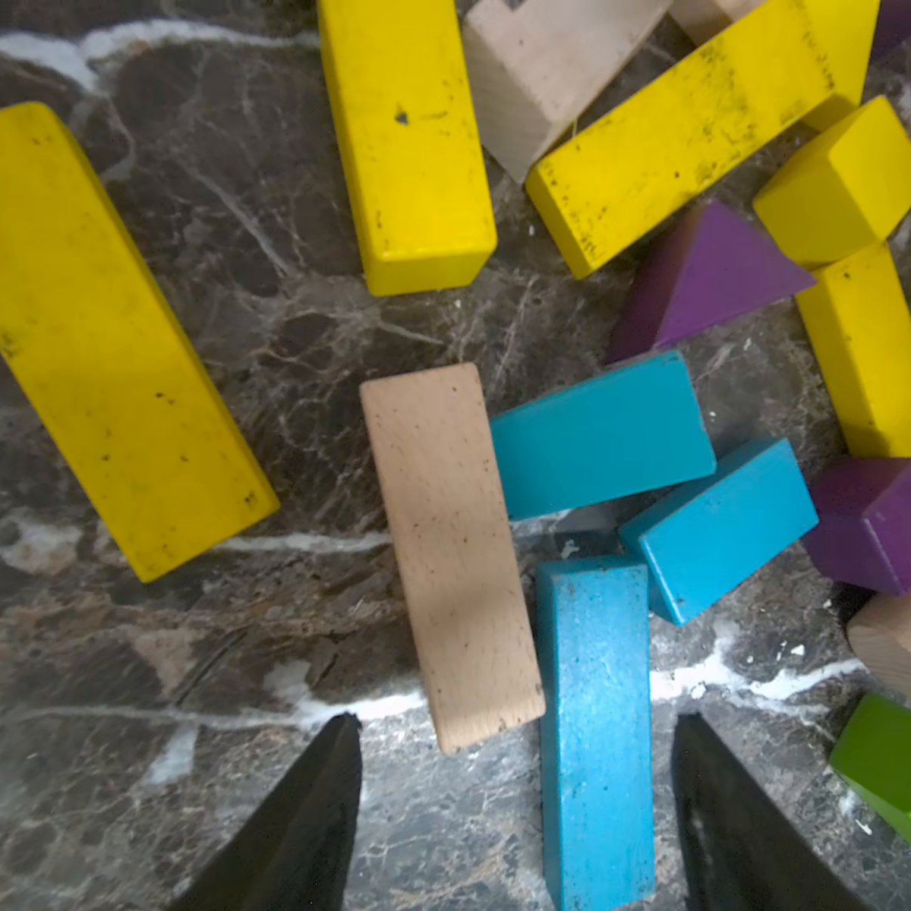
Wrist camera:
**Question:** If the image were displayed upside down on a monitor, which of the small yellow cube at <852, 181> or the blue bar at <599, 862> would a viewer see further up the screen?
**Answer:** The blue bar

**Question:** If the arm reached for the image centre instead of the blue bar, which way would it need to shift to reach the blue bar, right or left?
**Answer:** Right

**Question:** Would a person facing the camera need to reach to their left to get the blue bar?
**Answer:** Yes

